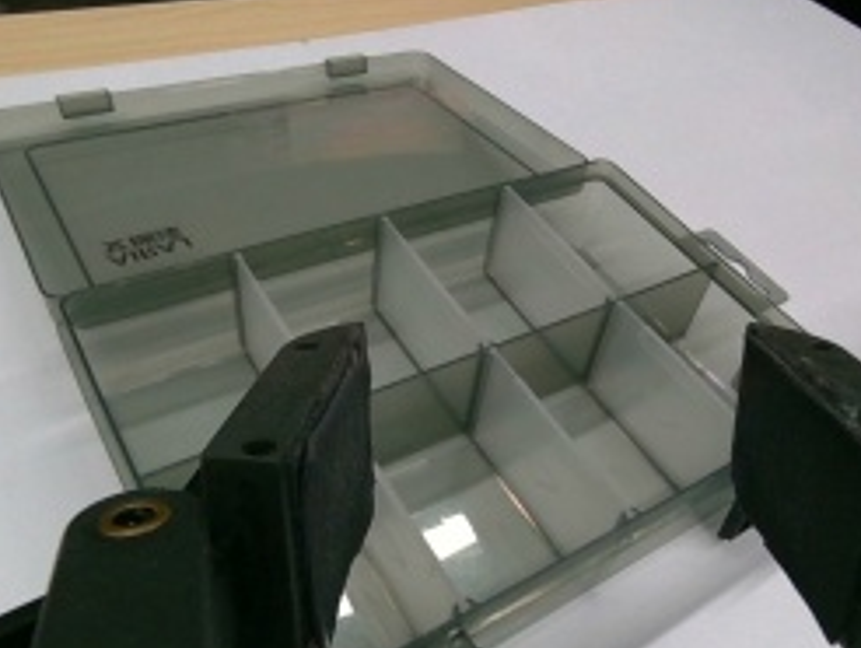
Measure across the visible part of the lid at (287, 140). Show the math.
Actual size ~ 20.8 cm
Opposite edges: (10, 206), (483, 95)
Size in the image = sqrt((483 - 10)**2 + (206 - 95)**2) = 486 px
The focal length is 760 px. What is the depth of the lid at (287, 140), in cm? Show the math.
Distance from the camera = focal length * actual size / size in the image = 760 * 20.8 / 486 = 32.5 cm
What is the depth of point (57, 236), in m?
0.264
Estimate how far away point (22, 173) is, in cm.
28.5
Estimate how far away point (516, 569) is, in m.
0.217
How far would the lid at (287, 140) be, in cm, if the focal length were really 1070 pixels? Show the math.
Distance from the camera = focal length * actual size / size in the image = 1070 * 20.8 / 486 = 45.8 cm
